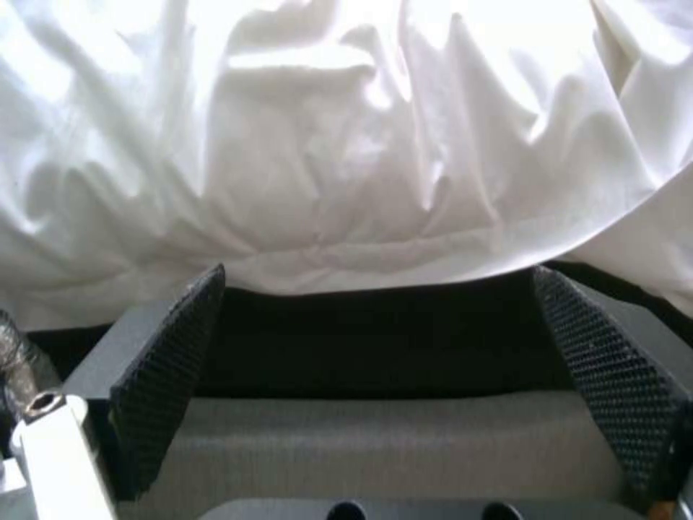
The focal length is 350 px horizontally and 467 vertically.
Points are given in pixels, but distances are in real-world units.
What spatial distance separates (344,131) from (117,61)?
147 mm

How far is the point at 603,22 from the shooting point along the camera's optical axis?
240 millimetres

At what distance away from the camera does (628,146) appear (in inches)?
9.40

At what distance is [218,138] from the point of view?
0.231 metres

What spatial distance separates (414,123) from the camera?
24.2 cm

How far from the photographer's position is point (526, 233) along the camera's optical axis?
0.270 m

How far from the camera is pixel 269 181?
0.804ft

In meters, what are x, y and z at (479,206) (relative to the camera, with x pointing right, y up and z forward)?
(0.097, 0.030, 0.263)

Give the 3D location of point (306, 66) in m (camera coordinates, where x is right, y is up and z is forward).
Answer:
(-0.027, 0.093, 0.227)

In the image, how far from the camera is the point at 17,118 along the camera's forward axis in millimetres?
220

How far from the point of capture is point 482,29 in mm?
236

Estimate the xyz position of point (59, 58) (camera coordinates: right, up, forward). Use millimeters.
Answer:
(-181, 94, 218)

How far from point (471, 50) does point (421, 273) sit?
12.6cm

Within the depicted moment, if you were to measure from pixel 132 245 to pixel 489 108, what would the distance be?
0.261 metres

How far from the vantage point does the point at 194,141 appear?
23.0 cm

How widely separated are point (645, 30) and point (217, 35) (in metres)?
0.276

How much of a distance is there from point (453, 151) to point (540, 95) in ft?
0.206

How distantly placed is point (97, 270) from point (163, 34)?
135 mm
